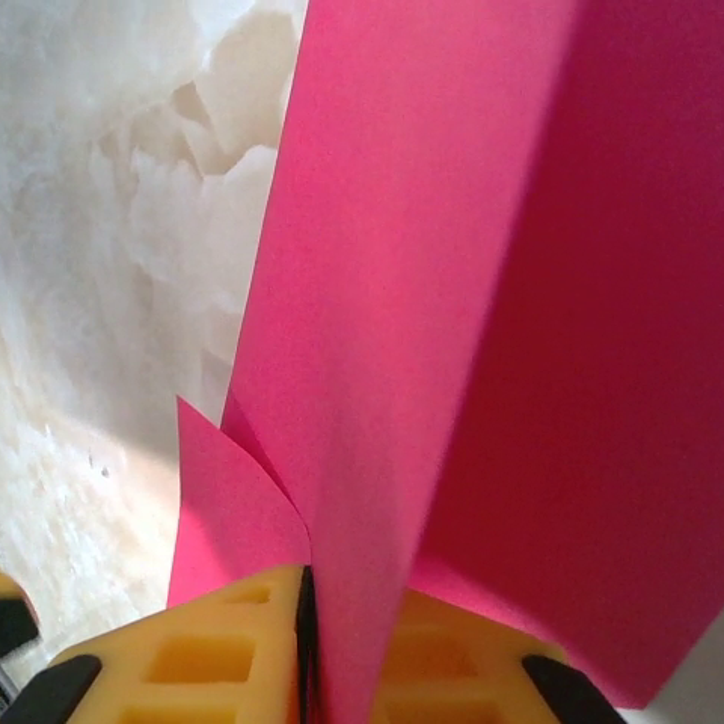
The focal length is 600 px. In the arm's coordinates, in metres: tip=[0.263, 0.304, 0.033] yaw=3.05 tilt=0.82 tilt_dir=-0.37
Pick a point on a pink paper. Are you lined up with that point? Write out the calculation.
Pink paper: pixel (240, 528)
Spot straight below the gripper: (401, 539)
Error right in the picture ≈ -0.041 m
Error up in the picture ≈ -0.012 m
Picture right, in the arm's axes = (cos(yaw), sin(yaw)) = (cos(3.05), sin(3.05)) = (-0.996, 0.091)
Picture up, in the arm's axes = (-sin(yaw), cos(yaw)) = (-0.091, -0.996)
Move = error right × picture right + error up × picture up = -0.041 × (-0.996, 0.091) + (-0.012) × (-0.091, -0.996) = (0.042, 0.008) m
Goal = tip + move = (0.263, 0.304) + (0.042, 0.008) = (0.305, 0.312) m
Distance to move = √(0.042² + 0.008²) = 0.043 m
Lined up (within 0.02 m)? 0.043 ≥ 0.02, so no
